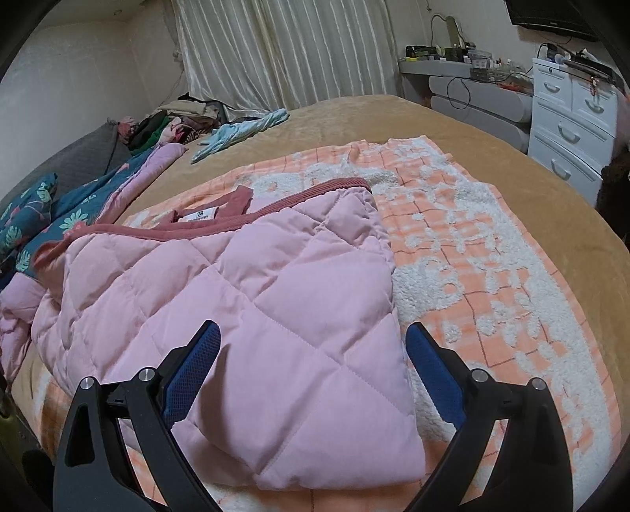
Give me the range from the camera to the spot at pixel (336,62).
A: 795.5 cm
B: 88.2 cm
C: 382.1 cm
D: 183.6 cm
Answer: D
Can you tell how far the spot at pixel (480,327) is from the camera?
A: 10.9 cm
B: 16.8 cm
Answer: B
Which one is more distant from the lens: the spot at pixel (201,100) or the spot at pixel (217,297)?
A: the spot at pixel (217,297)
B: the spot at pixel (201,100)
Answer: B
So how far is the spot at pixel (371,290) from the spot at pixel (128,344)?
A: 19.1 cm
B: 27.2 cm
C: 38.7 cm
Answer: A
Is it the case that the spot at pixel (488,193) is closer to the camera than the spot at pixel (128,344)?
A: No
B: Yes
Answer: A
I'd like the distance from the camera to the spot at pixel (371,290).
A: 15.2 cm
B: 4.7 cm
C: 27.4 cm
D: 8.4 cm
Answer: A
